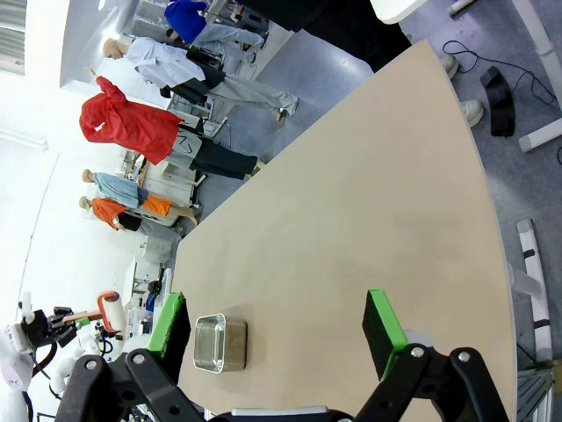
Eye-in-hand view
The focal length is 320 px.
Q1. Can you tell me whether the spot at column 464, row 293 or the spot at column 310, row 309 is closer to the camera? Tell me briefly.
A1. The spot at column 464, row 293 is in front.

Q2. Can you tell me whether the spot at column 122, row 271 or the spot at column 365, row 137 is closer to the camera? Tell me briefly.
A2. The spot at column 365, row 137 is in front.

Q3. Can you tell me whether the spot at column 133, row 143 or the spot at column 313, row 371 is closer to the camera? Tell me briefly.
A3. The spot at column 313, row 371 is in front.

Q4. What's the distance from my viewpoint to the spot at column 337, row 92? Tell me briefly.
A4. Approximately 2134mm.

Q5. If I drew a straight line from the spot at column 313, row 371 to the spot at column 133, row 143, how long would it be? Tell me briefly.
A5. 2129mm or so.

